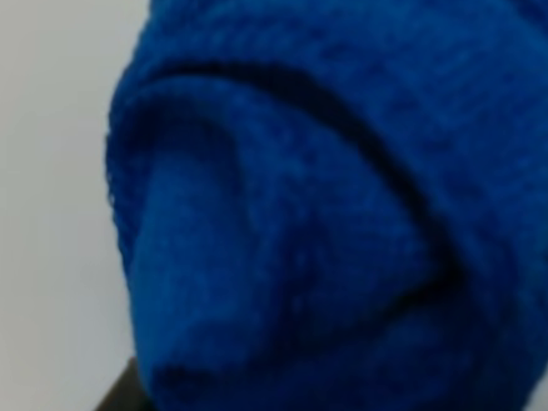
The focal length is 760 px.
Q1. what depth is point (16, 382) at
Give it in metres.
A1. 0.211 m

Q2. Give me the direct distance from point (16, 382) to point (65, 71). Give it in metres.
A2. 0.088 m

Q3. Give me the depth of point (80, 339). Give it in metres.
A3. 0.203 m

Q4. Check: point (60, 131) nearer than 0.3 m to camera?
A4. yes

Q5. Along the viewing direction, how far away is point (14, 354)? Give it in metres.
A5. 0.209 m

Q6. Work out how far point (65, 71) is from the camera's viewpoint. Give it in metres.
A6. 0.183 m

